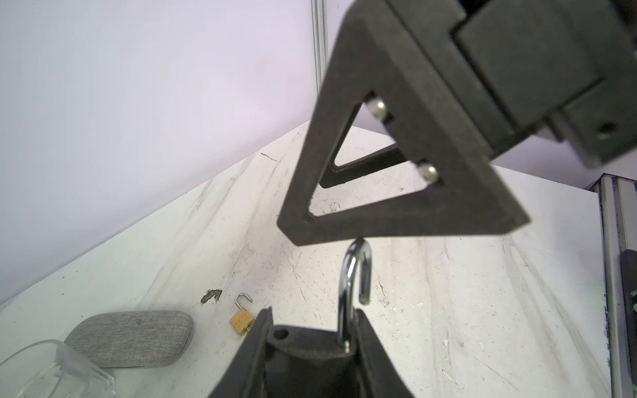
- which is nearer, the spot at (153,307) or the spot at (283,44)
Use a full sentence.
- Measured from the camera, the closer of the spot at (153,307) and the spot at (283,44) is the spot at (153,307).
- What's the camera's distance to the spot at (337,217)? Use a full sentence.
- The distance from the camera to the spot at (337,217) is 8.8 centimeters.
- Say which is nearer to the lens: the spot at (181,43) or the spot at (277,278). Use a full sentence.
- Depth-wise, of the spot at (181,43) and the spot at (277,278), the nearer is the spot at (277,278).
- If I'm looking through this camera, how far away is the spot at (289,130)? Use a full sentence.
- Measured from the camera, the spot at (289,130) is 76.5 centimeters away.
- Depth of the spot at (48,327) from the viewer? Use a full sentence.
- The z-distance from the camera to the spot at (48,327) is 33.3 centimeters.
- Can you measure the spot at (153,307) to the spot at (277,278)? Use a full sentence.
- Between the spot at (153,307) and the spot at (277,278), the distance is 19.2 centimeters.
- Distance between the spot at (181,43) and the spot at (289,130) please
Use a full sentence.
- Between the spot at (181,43) and the spot at (289,130), the distance is 37.1 centimeters.
